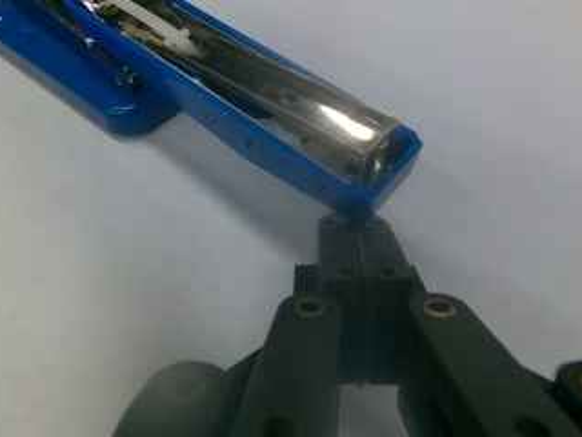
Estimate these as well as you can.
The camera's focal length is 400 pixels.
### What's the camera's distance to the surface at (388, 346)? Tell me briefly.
The surface at (388, 346) has a depth from the camera of 2.9 inches.

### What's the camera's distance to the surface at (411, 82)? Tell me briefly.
The surface at (411, 82) has a depth from the camera of 5.9 inches.

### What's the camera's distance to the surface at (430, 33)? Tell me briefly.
The surface at (430, 33) has a depth from the camera of 6.5 inches.

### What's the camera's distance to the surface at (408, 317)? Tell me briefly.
The surface at (408, 317) has a depth from the camera of 2.6 inches.

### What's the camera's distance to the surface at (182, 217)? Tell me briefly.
The surface at (182, 217) has a depth from the camera of 4.8 inches.

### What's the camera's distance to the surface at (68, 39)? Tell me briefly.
The surface at (68, 39) has a depth from the camera of 5.5 inches.

